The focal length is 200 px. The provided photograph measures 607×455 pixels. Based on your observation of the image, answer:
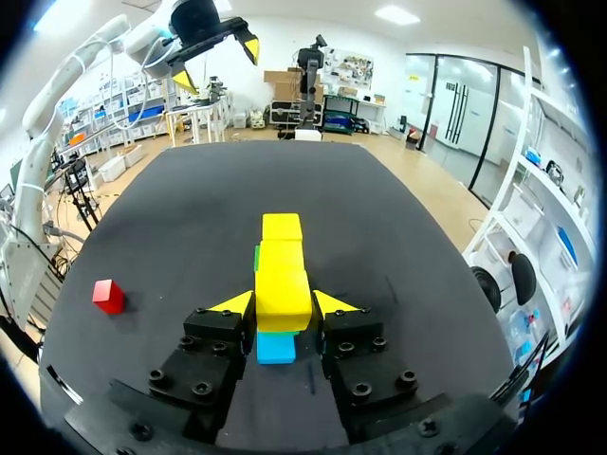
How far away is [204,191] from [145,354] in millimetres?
299

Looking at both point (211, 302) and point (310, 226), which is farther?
point (310, 226)

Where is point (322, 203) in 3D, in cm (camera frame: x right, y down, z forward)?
(5.4, -3.1, 34.1)

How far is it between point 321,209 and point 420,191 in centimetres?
224.6

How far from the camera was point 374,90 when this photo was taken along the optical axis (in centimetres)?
344.6

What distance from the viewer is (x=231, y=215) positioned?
303mm

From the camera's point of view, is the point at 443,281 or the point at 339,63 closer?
the point at 443,281

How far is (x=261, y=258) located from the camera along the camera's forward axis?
0.125 metres

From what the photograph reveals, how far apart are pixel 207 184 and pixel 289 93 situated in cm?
350.5

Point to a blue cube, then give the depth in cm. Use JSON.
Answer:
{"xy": [276, 348], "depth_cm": 13.3}

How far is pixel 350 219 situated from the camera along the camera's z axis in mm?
311

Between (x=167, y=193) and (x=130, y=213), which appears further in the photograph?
(x=167, y=193)

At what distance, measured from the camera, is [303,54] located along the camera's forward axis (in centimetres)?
168.4

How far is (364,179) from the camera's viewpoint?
424mm

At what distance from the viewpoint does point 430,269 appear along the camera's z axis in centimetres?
23.2

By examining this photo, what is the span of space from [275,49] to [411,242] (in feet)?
13.854

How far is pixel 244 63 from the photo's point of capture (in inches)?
115.50

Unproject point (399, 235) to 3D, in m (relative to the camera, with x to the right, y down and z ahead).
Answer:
(0.172, 0.022, 0.286)
